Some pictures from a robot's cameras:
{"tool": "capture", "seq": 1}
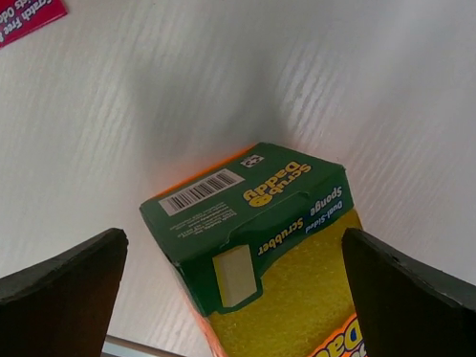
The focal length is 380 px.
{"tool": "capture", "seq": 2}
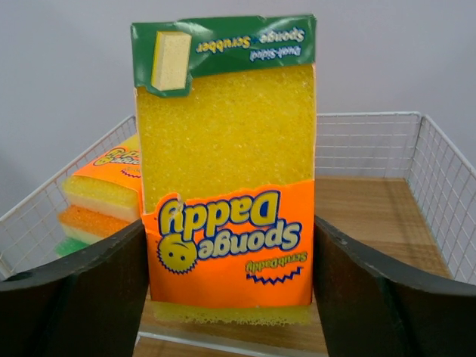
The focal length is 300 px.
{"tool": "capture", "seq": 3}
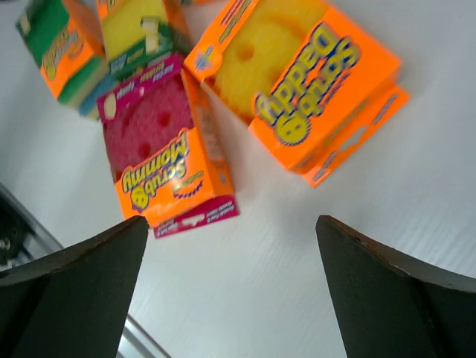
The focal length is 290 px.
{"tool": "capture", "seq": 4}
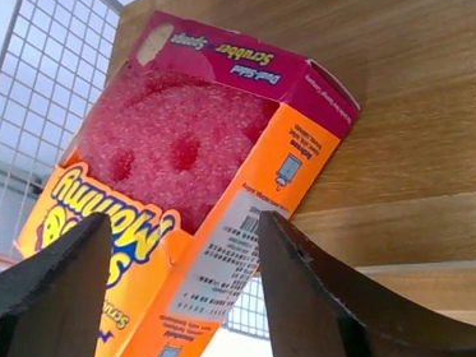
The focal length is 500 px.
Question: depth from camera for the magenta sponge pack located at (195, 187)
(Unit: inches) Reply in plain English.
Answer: Roughly 6.8 in from the viewpoint.

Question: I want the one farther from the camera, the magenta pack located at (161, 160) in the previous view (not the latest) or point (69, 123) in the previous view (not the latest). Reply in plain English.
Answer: Point (69, 123) in the previous view (not the latest) sits farther back.

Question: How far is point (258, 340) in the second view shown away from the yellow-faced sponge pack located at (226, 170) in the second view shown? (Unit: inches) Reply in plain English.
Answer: Somewhere around 4.8 in.

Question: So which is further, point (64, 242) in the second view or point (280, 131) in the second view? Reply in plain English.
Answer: Point (64, 242) in the second view, by depth.

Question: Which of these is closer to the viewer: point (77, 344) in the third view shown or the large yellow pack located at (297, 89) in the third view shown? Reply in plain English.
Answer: Point (77, 344) in the third view shown is nearer.

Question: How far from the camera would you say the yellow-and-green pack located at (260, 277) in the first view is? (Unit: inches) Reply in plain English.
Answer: Depth: 5.2 in.

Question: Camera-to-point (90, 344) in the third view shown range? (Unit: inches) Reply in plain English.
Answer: It's 3.7 in away.

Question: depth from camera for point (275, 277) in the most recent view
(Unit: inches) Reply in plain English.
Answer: Point (275, 277) in the most recent view sits about 4.8 in away.

